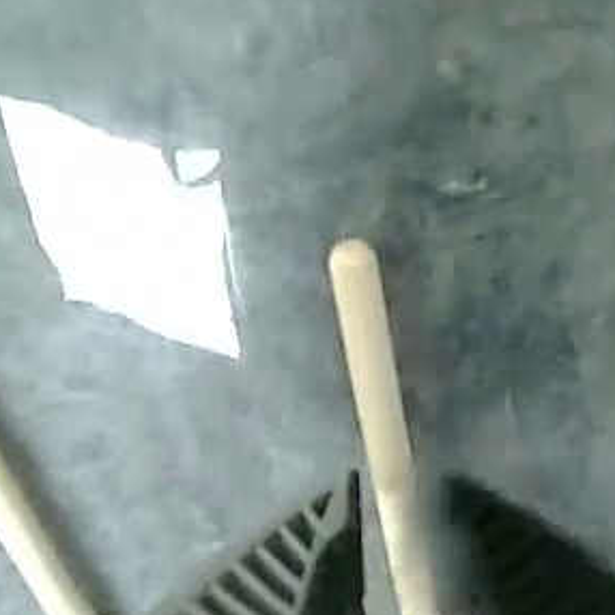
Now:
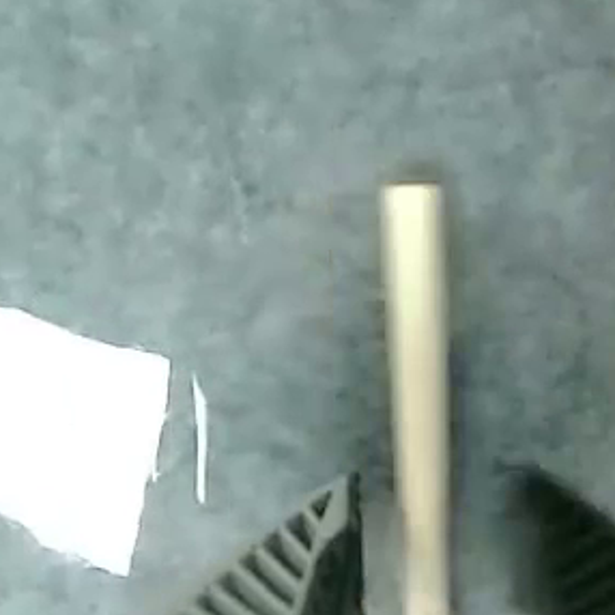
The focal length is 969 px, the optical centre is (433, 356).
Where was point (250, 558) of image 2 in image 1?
on the gripper
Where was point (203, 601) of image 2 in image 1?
on the gripper
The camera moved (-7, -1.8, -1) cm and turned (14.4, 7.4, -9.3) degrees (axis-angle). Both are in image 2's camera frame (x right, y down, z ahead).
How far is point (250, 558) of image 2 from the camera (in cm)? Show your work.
In image 1: it moves with the camera, so can't triangulate
Depth by eye ≈ 10.7 cm
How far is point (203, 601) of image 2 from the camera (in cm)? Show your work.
In image 1: it moves with the camera, so can't triangulate
Depth by eye ≈ 10.1 cm
